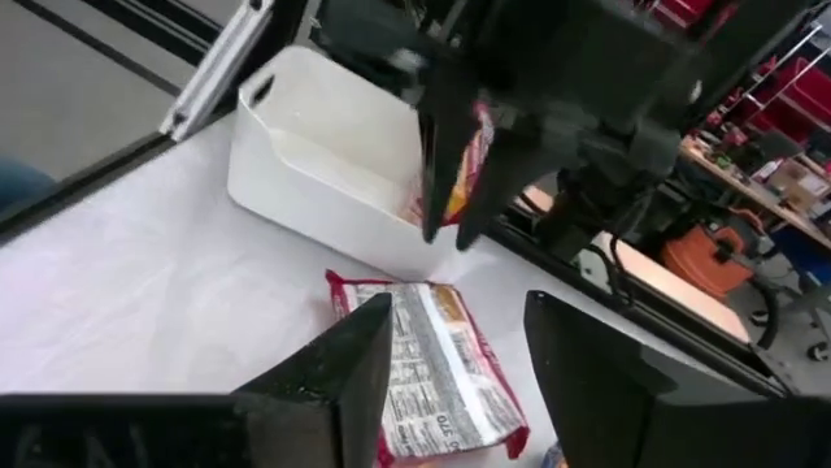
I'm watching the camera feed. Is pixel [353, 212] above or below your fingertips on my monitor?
In the picture, pixel [353, 212] is above the fingertips.
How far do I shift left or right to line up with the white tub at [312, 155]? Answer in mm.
Roughly 111 millimeters left.
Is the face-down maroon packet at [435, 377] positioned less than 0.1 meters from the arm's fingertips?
No
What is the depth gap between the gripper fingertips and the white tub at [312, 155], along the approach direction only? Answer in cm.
It's 30.1 centimeters.
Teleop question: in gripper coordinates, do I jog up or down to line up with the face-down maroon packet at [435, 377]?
Shift down.
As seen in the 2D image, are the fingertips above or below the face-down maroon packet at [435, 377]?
The fingertips appear above the face-down maroon packet at [435, 377] in the 2D image.
